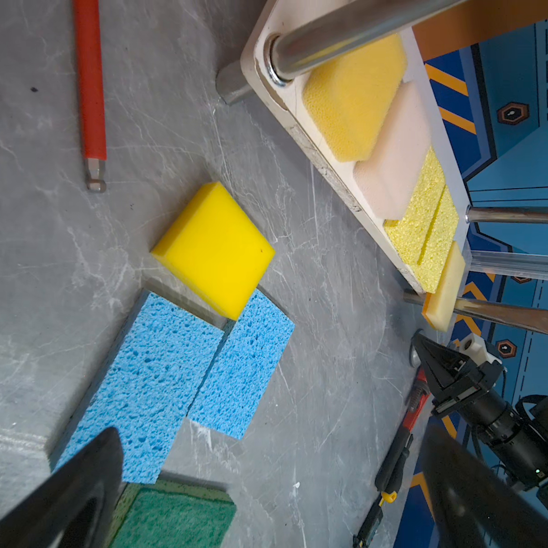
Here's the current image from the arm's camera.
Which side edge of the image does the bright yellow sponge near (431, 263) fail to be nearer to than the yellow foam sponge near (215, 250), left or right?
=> left
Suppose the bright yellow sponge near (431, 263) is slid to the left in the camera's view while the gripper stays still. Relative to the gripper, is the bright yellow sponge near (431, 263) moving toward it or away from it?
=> toward it
